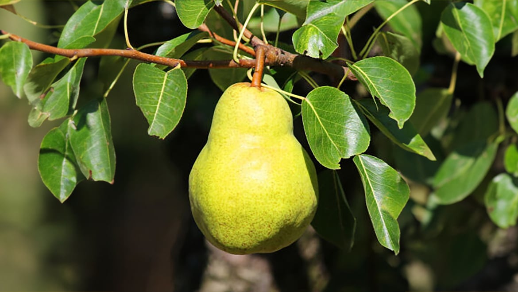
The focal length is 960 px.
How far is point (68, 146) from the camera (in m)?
0.602
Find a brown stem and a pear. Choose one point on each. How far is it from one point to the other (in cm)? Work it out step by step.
Brown stem: at (258, 67), depth: about 55.6 cm
Pear: at (253, 176), depth: about 53.3 cm
Gap in the image plane: about 6.2 cm
Depth gap = 55.6 - 53.3 = 2.3 cm
Distance = sqrt(gap in the image plane^2 + depth gap^2) = sqrt(6.2^2 + 2.3^2) = 6.6 cm
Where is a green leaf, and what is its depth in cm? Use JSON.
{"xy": [383, 197], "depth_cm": 54.3}
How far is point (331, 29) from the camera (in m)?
0.536
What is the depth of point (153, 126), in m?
0.530
